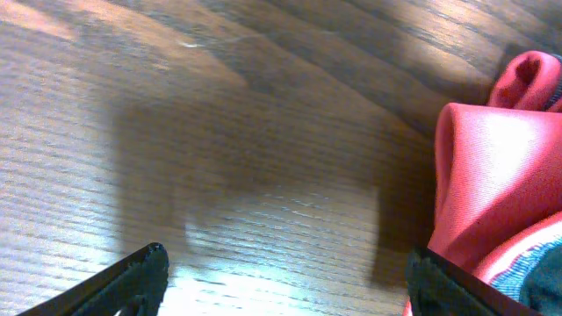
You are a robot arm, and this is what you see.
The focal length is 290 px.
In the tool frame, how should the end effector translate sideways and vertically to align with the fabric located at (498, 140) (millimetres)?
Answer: Right by 76mm and up by 35mm
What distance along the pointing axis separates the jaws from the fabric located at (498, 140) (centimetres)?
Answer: 2.0cm
